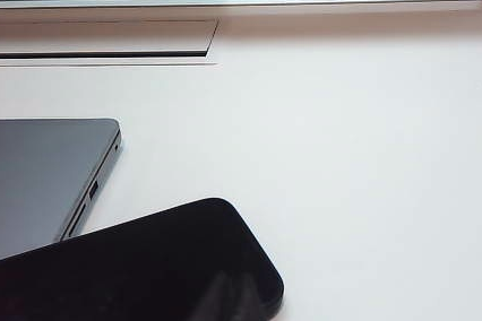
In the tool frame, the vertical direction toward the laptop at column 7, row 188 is down.
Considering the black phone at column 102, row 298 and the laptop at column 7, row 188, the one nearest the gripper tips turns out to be the black phone.
